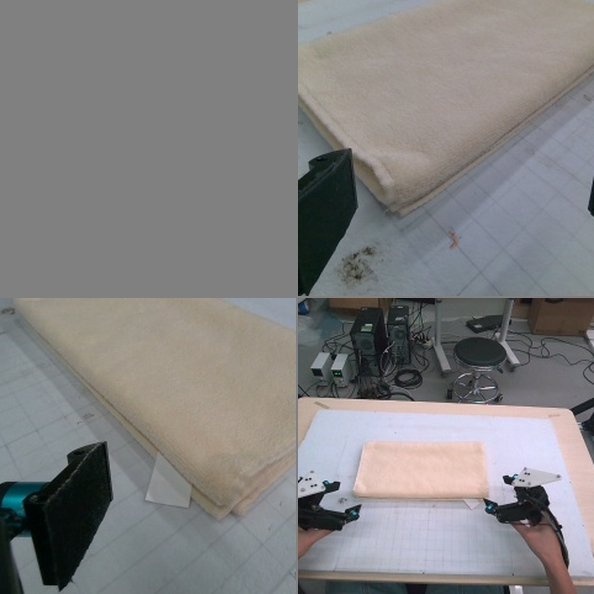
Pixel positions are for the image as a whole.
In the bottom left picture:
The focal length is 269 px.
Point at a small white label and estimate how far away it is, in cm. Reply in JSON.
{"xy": [169, 486], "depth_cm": 17.9}
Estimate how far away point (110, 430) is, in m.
0.212
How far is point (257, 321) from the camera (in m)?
0.254
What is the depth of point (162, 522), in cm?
16.5
